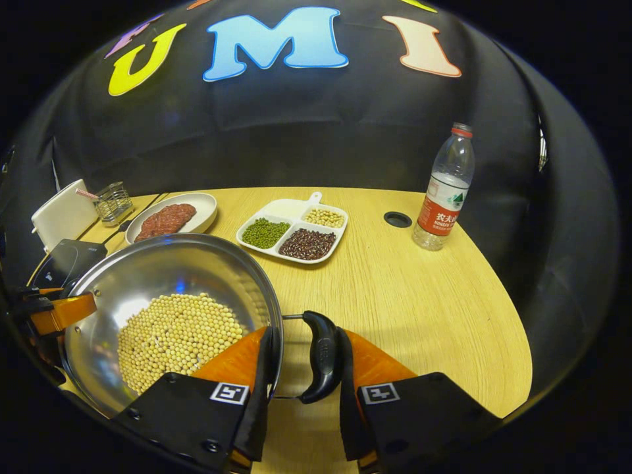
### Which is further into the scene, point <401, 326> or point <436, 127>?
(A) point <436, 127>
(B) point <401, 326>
(A) point <436, 127>

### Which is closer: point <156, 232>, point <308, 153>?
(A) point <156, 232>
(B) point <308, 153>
(A) point <156, 232>

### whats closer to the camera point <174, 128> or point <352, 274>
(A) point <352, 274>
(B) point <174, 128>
(A) point <352, 274>

